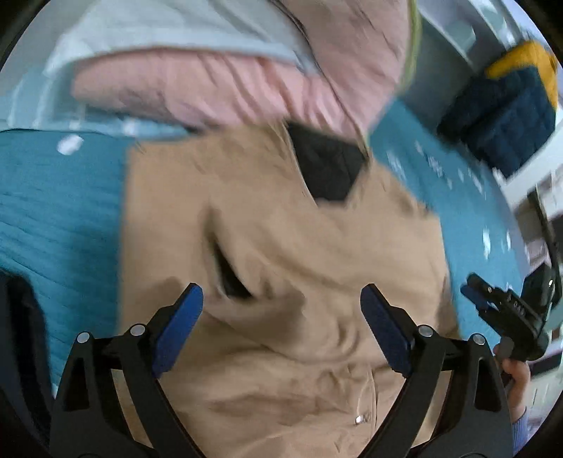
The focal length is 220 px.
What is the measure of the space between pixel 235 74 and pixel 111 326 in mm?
274

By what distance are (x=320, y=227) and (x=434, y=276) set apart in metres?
0.212

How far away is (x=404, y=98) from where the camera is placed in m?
0.747

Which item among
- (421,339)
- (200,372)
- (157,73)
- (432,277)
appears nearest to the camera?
(421,339)

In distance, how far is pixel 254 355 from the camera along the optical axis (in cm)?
14.6

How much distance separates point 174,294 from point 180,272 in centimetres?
1.8

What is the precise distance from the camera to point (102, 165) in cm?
17.7

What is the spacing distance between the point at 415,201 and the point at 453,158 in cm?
65.5

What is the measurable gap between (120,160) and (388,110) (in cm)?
70.1

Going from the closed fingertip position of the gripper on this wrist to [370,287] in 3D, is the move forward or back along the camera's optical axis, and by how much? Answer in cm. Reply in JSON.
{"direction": "back", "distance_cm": 3.1}

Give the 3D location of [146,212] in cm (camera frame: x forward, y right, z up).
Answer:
(15.3, -11.0, 1.2)

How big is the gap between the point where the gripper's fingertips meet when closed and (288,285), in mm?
50

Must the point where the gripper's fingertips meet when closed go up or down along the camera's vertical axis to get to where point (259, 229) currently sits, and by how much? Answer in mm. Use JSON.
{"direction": "up", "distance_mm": 33}

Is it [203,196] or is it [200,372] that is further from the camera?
[203,196]

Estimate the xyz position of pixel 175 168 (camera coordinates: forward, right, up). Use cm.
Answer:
(17.9, -9.8, 5.4)

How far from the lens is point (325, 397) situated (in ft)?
0.453

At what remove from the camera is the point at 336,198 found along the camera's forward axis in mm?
244

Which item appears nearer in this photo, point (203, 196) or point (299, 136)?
point (203, 196)

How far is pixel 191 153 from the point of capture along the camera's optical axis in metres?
0.192

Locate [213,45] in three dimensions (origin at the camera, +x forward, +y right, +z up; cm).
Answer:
(16.2, -7.2, 19.2)

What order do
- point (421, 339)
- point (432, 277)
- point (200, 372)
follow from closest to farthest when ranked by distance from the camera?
point (421, 339) → point (200, 372) → point (432, 277)

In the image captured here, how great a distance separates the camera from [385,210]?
278mm

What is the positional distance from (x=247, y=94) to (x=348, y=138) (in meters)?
0.135

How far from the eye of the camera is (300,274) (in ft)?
0.623

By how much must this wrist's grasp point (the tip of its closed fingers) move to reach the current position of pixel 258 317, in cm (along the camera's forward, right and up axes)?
(2.6, -1.7, -3.4)

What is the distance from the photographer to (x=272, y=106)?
0.222 metres

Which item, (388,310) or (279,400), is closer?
(388,310)
